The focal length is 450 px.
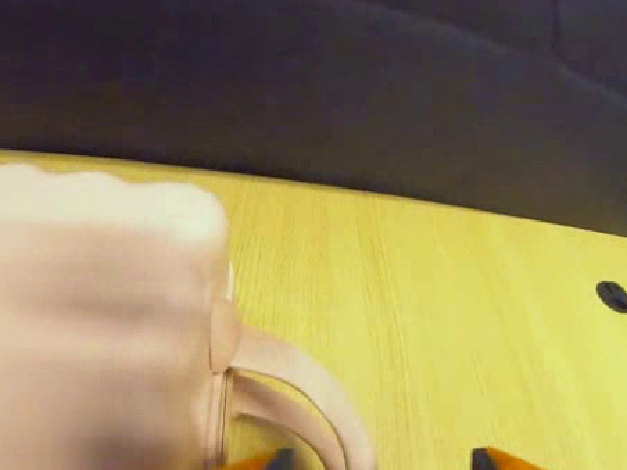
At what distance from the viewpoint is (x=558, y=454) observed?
27.8cm

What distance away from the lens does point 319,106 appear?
1.240ft

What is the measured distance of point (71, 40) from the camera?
30.3cm

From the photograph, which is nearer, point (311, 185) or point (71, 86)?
point (71, 86)

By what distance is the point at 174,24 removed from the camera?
301mm

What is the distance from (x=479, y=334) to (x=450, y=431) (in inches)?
4.68

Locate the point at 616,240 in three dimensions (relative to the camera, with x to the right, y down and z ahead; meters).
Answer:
(0.442, 0.004, 0.543)

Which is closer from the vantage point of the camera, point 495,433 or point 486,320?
point 495,433

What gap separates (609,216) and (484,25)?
1.150ft

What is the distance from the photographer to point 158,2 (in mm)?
282

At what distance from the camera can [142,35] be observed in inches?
12.10

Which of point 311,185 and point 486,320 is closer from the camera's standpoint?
point 486,320

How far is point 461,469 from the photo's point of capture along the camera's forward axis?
26.7 cm

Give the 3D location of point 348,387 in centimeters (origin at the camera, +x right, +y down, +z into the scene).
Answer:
(2.4, 13.2, 31.9)

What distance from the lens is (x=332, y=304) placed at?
38.4cm

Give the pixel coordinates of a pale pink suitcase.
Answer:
(14, 359)

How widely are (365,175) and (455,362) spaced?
0.232m

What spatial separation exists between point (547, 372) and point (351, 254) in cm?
23.0
